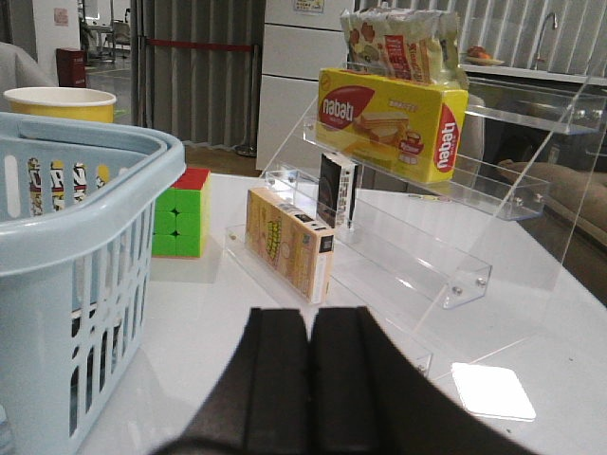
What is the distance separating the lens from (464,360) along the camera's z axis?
1.453 feet

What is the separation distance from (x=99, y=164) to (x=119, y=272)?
0.385 feet

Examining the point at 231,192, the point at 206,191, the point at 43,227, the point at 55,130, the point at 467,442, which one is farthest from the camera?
the point at 231,192

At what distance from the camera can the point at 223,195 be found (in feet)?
2.653

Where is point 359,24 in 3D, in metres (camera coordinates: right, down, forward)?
(0.068, -0.221, 0.540)

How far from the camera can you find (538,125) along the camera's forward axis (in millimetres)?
414

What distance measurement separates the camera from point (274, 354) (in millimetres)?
93

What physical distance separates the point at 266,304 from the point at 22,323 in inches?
11.67

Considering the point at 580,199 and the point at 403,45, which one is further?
the point at 403,45

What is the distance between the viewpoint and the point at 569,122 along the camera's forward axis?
385 millimetres

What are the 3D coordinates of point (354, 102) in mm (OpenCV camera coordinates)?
(61, -129, 531)

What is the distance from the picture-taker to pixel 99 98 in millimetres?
580

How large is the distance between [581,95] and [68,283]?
39.0 centimetres

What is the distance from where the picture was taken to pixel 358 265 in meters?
0.604

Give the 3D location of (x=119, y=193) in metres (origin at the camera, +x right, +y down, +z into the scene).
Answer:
(-0.094, -0.012, 0.243)

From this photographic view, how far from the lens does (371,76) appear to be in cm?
52.0

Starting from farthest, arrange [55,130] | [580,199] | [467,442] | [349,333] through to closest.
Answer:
[580,199] → [55,130] → [349,333] → [467,442]

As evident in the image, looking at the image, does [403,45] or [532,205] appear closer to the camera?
[532,205]

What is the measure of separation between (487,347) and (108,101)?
492 mm

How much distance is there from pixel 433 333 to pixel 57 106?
467 mm

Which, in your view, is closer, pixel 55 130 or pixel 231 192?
pixel 55 130

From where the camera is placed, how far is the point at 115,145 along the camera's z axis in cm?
38.5

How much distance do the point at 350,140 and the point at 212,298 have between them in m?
0.237
